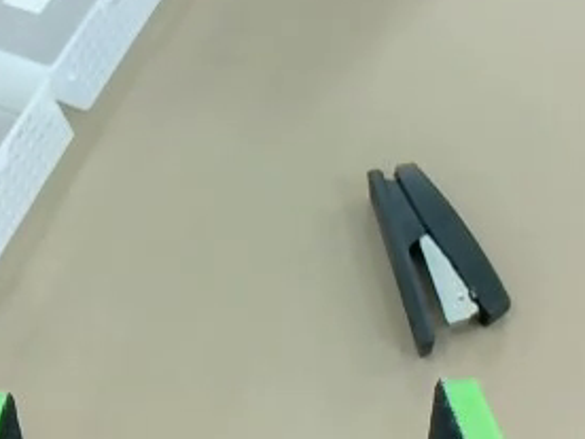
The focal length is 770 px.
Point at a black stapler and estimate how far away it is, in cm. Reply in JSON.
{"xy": [422, 230], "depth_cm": 46.6}
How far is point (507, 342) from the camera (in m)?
0.443
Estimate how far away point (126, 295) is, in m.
0.529
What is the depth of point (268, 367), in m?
0.479
